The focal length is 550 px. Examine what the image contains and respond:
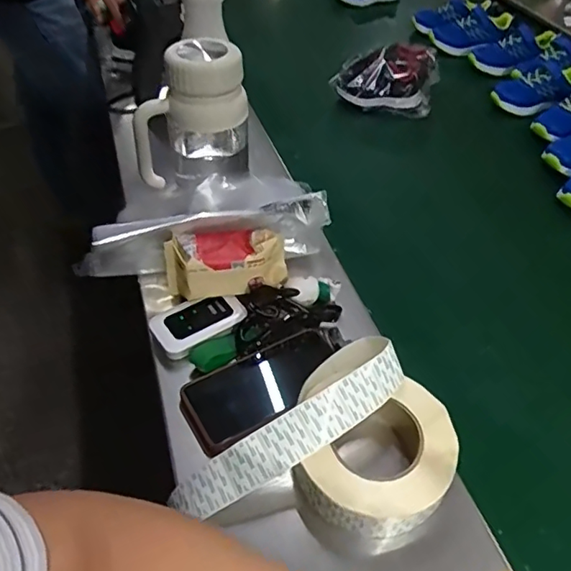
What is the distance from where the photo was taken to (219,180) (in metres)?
0.712

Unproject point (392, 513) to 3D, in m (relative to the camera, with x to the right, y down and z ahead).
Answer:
(0.084, 0.180, 0.437)

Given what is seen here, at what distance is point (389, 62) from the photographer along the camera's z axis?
1088 millimetres

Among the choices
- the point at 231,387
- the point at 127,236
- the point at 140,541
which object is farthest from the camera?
the point at 127,236

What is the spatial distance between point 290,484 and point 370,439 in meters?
0.091

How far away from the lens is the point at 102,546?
0.308 meters

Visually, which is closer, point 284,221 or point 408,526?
point 408,526

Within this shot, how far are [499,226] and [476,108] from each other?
0.315 metres

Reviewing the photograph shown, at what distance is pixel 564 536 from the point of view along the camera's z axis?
480 millimetres

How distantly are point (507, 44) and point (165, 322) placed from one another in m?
0.997

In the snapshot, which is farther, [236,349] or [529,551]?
[236,349]

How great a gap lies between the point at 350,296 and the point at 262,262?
0.126 m

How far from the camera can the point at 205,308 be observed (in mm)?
619

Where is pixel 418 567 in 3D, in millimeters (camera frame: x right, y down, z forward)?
(107, 226, 446)

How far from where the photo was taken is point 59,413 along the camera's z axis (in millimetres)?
1593

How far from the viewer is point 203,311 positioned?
61.9 centimetres

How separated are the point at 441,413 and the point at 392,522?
0.101 metres

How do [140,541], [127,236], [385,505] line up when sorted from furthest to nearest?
[127,236] → [385,505] → [140,541]

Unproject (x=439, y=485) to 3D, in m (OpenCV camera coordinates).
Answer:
(0.124, 0.161, 0.447)

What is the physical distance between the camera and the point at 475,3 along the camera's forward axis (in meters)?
1.304

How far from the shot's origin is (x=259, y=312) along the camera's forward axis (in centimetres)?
59.0

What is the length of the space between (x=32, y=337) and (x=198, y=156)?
1.034 meters

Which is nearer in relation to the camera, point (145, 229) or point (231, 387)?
point (231, 387)
